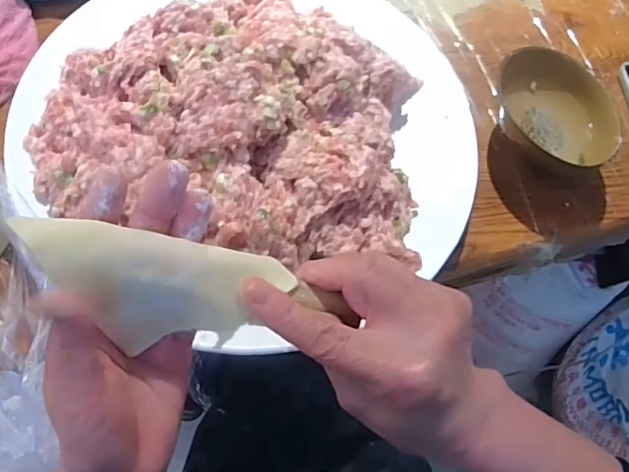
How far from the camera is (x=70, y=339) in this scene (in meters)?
0.20

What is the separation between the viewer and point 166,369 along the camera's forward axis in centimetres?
25.9

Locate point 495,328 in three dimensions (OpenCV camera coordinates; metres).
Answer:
(0.332, 0.162, 0.986)

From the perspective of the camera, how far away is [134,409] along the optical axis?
0.803ft

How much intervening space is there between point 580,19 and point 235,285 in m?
0.55

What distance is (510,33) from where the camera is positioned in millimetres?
534

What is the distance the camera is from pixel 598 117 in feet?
1.48

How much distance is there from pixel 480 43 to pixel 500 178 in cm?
15.5

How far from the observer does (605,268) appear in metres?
0.86

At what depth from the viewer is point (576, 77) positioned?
0.45 metres

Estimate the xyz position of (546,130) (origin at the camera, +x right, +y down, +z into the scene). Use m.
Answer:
(0.204, -0.089, 0.459)

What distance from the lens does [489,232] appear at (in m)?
0.43

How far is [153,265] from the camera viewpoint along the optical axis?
0.22 m

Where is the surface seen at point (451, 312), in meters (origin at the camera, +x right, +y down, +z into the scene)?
(0.064, 0.034, 0.256)
